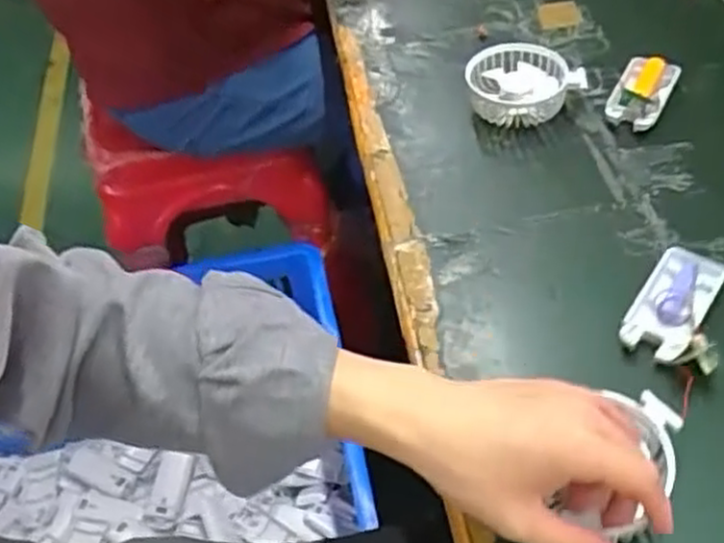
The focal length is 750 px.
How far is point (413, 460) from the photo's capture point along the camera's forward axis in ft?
1.256

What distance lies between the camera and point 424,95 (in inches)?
28.58

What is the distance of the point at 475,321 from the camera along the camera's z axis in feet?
1.790

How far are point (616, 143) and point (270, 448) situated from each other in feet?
1.302

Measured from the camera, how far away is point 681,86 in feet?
2.085

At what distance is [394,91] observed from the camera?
75.4cm

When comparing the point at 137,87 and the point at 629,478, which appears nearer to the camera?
the point at 629,478

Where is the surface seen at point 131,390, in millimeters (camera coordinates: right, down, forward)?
(-120, 64, 422)

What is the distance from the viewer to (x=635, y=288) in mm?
529

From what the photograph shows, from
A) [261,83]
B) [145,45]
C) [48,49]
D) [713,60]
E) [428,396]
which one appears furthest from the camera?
[48,49]

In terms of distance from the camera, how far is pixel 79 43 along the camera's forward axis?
2.974ft

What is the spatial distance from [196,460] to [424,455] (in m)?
0.793

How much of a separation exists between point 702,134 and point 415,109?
26.3cm

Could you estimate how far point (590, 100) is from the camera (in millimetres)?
665

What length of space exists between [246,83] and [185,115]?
112 mm

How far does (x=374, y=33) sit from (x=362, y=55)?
4.0 cm

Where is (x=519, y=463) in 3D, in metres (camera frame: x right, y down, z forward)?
(0.078, 0.095, 0.362)

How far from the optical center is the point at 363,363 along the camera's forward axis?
0.415 metres

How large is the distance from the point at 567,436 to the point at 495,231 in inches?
9.89

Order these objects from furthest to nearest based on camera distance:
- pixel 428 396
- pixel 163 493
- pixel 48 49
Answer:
pixel 48 49 > pixel 163 493 > pixel 428 396

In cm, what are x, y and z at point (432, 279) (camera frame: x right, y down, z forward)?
(5.3, 0.6, 55.9)

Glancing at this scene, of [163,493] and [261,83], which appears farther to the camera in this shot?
[163,493]

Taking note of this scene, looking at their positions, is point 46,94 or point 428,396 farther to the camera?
point 46,94
